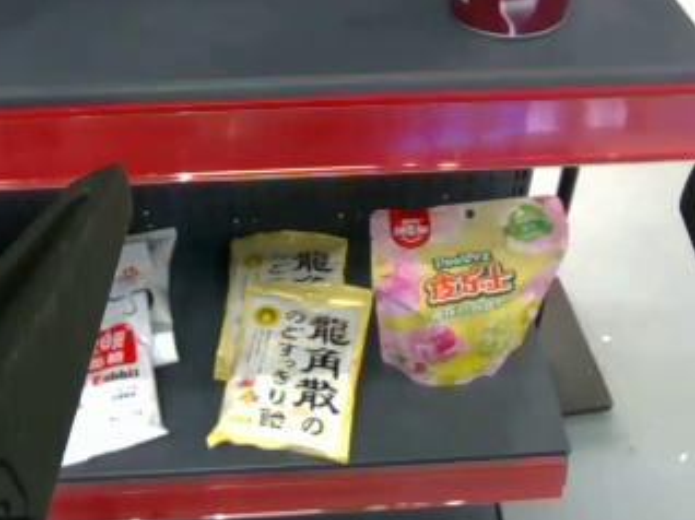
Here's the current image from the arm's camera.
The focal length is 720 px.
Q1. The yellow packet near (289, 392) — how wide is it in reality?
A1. 12.3 cm

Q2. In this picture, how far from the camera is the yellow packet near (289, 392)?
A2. 70.8 cm

